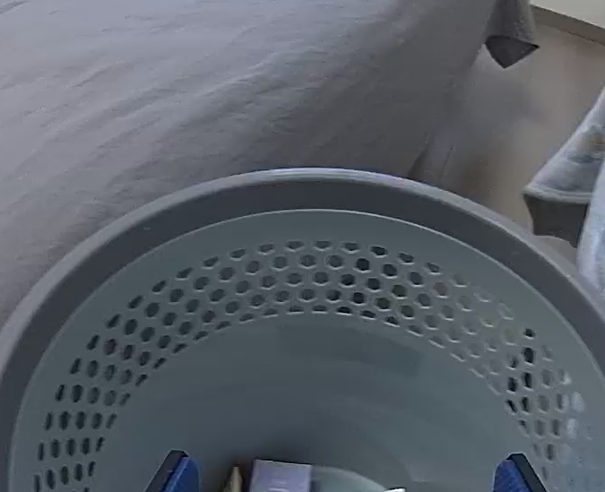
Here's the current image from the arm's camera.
Input: depth check: pixel <433, 56> vs pixel <135, 343>, which is farther
Output: Pixel <433, 56>.
Input: Work out how far the basket at <321, 206> is from the camera's viewpoint. Report lengths in metres.
Output: 0.269 metres.
Input: Which sits in front relative to the camera, pixel <294, 100> or pixel <436, 289>?
Output: Pixel <436, 289>.
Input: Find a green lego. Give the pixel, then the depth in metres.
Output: The camera can't see the green lego from here.
